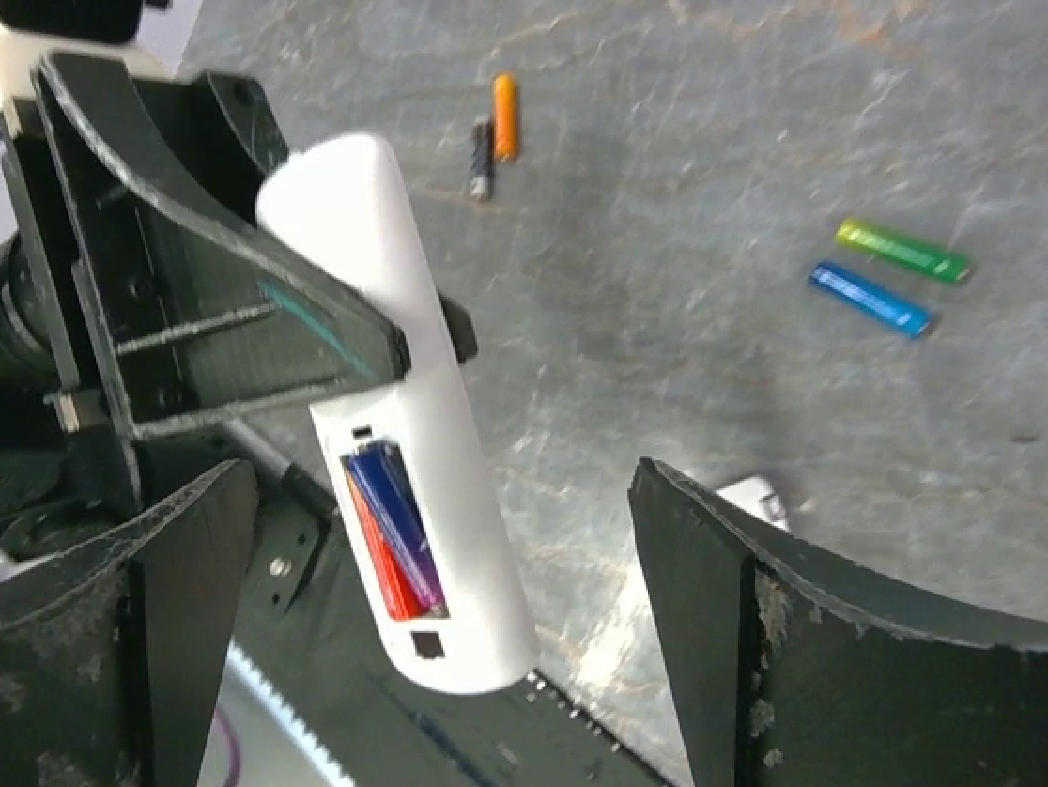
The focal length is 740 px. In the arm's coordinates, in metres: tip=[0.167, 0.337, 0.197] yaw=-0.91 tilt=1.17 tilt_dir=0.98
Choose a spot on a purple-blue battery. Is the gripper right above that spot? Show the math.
Purple-blue battery: at (832, 278)
Going straight down, the gripper lands at: (717, 497)
Offset right in the image ≈ 0.052 m
Offset up in the image ≈ 0.078 m
Image right, in the arm's axes = (cos(yaw), sin(yaw)) = (cos(-0.91), sin(-0.91)) = (0.614, -0.790)
Image up, in the arm's axes = (-sin(yaw), cos(yaw)) = (0.790, 0.614)
Move = offset right × image right + offset up × image up = 0.052 × (0.614, -0.790) + 0.078 × (0.790, 0.614) = (0.094, 0.007) m
Target = tip + move = (0.167, 0.337) + (0.094, 0.007) = (0.261, 0.344) m
Length of the move = √(0.094² + 0.007²) = 0.094 m
Lined up (within 0.02 m)? 0.094 ≥ 0.02, so no
